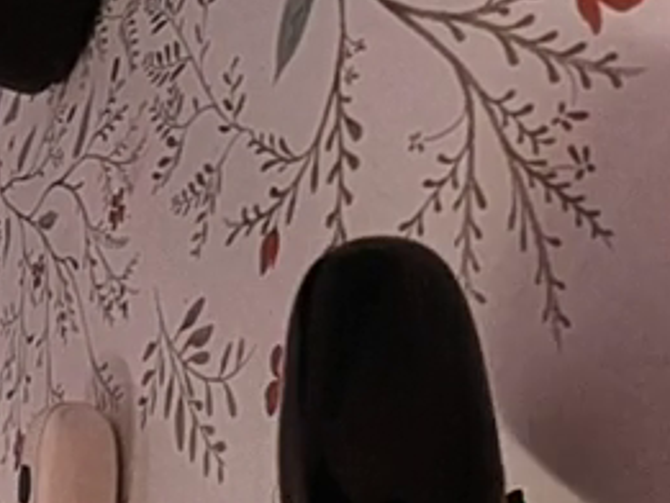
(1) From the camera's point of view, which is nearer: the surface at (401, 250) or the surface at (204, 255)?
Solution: The surface at (401, 250).
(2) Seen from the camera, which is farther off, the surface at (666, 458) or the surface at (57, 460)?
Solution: The surface at (57, 460).
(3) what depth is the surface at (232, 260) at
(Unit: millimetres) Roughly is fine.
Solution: ~213mm.
